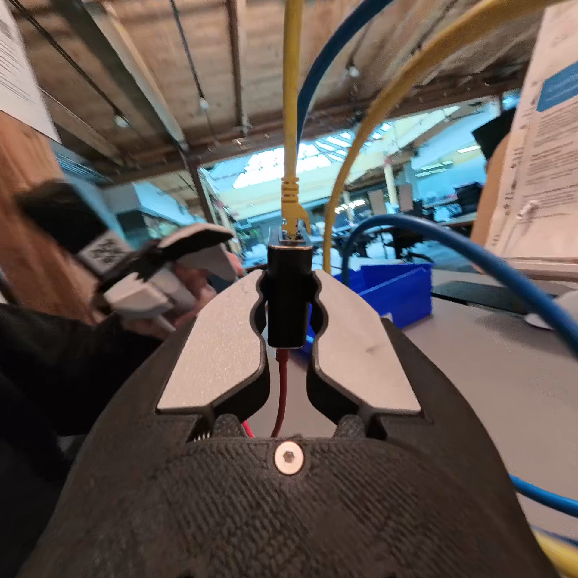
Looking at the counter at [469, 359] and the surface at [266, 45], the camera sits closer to the counter at [469, 359].
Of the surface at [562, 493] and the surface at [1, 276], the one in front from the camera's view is the surface at [562, 493].
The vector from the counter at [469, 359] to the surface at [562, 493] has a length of 17.7 cm.
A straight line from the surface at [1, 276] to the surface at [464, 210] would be 524.7 cm long.
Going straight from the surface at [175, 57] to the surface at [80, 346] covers 414.1 cm.
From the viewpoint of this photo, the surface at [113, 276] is 21.1 cm away.
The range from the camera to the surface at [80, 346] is 36.7 cm.
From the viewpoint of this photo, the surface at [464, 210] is 410.2 cm away.
